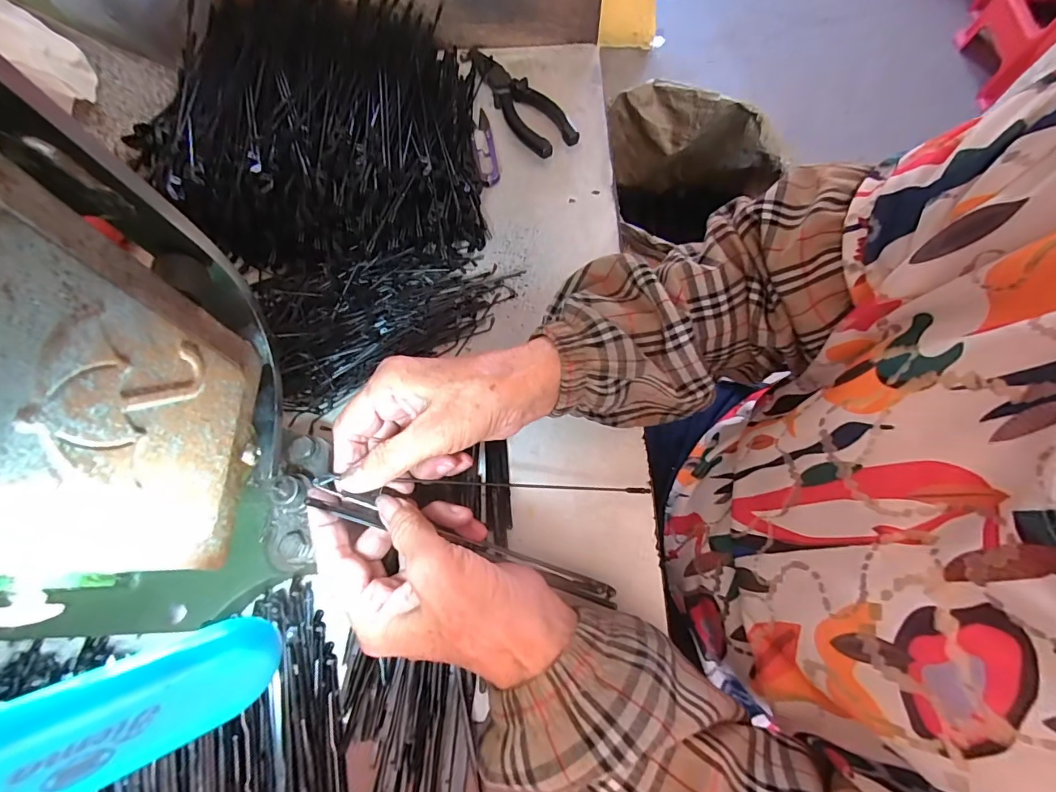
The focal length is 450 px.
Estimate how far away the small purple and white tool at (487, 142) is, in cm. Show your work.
Opposite edges: (480, 108), (494, 185)
Physical size across the view ≈ 7.5 cm
Apparent size = √((494 - 480)² + (185 - 108)²) = 78 px
Depth = focal length × physical size / apparent size = 450 × 7.5 / 78 = 43.3 cm
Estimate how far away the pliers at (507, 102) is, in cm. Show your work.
Opposite edges: (472, 48), (571, 146)
Physical size across the view ≈ 13.9 cm
Apparent size = √((571 - 472)² + (146 - 48)²) = 139 px
Depth = focal length × physical size / apparent size = 450 × 13.9 / 139 = 45.0 cm
